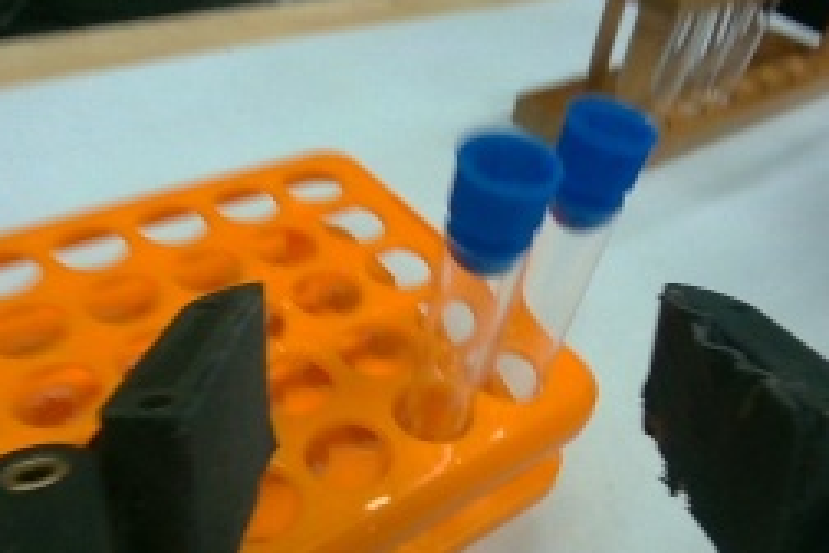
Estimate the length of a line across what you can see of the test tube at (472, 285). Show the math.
Actual size ≈ 1.4 cm
Opposite edges: (434, 273), (512, 299)
Apparent size = √((512 - 434)² + (299 - 273)²) = 82 px
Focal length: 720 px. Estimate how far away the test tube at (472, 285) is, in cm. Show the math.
Depth = focal length × actual size / apparent size = 720 × 1.4 / 82 = 12.3 cm
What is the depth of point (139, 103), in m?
0.34
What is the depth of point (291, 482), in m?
0.14
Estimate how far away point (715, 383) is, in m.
0.09
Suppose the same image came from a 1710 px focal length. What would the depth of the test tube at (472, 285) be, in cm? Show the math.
Depth = focal length × actual size / apparent size = 1710 × 1.4 / 82 = 29.2 cm
